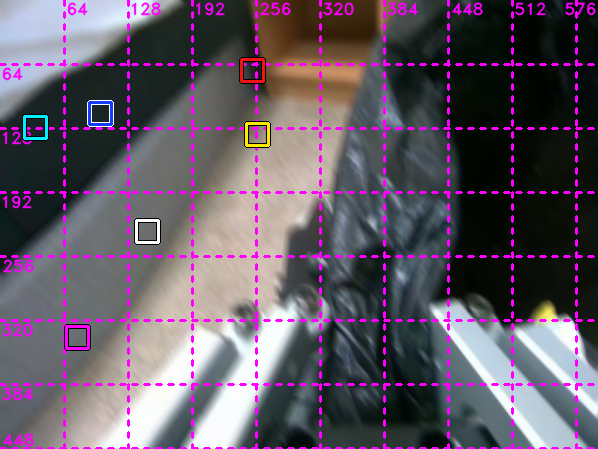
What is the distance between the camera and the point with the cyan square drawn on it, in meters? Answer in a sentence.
I'd estimate 0.444 m.
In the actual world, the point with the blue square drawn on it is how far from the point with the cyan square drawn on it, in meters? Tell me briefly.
Around 0.106 m, point to point.
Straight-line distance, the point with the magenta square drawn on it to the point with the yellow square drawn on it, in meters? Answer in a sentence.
I get 0.564 m.
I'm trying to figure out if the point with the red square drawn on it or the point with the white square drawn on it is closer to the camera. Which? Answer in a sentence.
The point with the white square drawn on it is nearer the lens.
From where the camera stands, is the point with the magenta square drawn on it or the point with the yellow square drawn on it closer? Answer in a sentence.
It looks like the point with the magenta square drawn on it is nearer.
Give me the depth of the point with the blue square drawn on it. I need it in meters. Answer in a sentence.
The camera is 0.533 m from the point with the blue square drawn on it.
